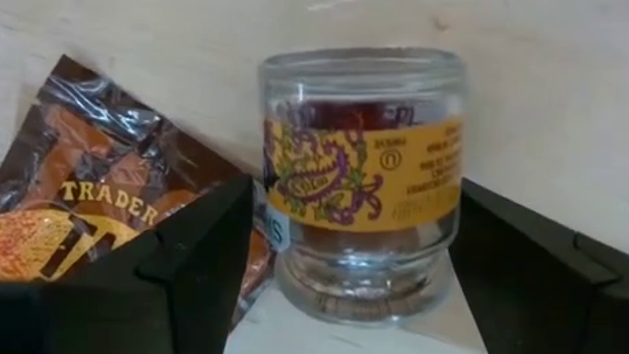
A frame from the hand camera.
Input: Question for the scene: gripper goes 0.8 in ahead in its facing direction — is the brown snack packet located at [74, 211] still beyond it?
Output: No
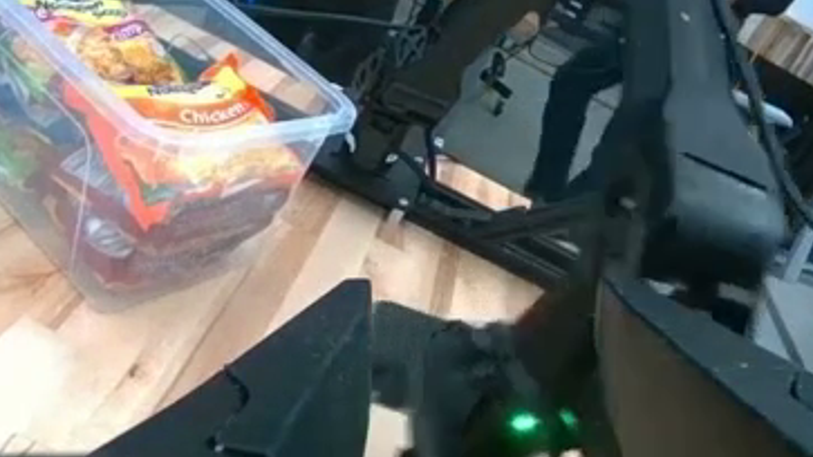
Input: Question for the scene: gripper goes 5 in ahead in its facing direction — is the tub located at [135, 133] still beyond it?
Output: Yes
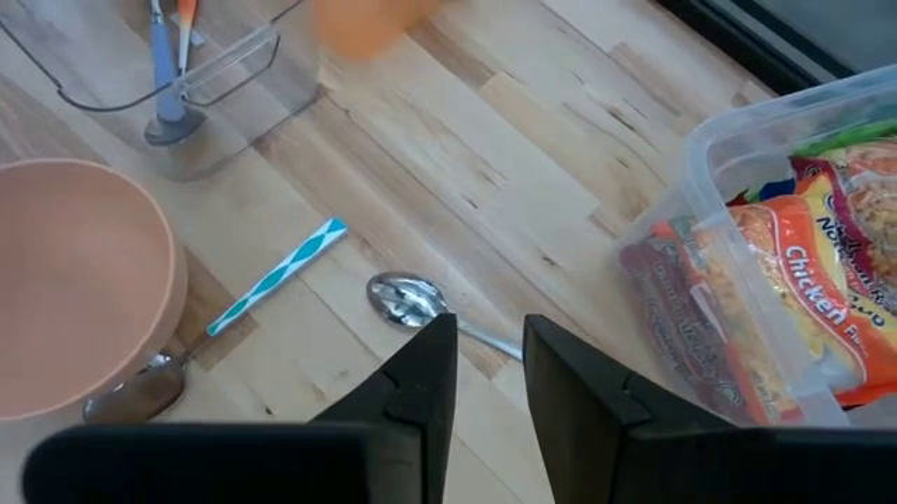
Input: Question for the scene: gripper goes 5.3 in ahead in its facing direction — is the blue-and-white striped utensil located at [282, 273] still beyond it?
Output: Yes
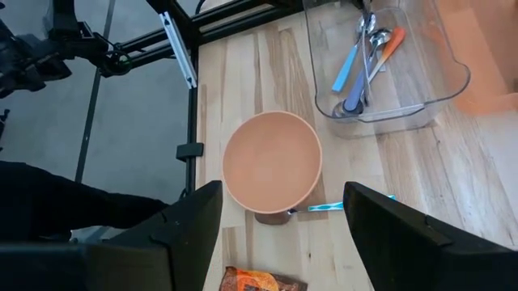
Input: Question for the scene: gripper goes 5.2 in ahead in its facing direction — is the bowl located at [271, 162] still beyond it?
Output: Yes
